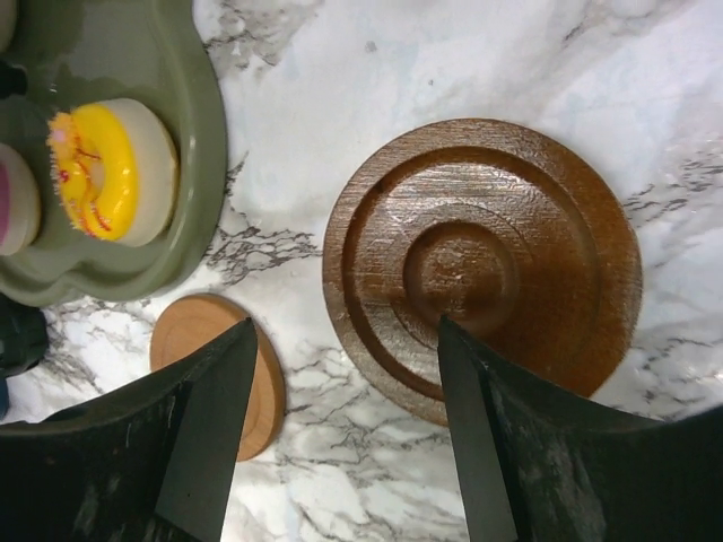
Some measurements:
Point (336, 145) vs point (325, 457): is the first one farther from the camera? no
is point (77, 54) more distant from the lens than point (696, 134) yes
How far is point (615, 343) to point (325, 457) (cm)? Just the number. 14
I want to know how far point (368, 466) is from the camera. Report lengths in cm. Just the number. 20
